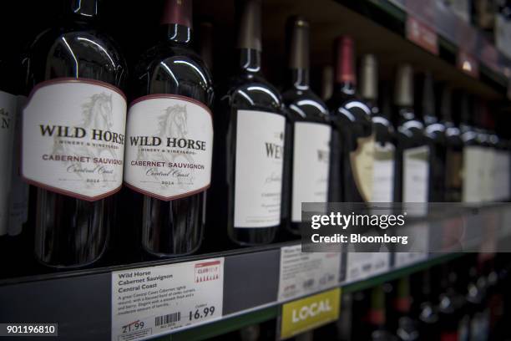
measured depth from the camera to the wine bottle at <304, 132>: 63.3 cm
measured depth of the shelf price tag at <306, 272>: 59.5 cm
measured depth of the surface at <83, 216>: 45.0 cm
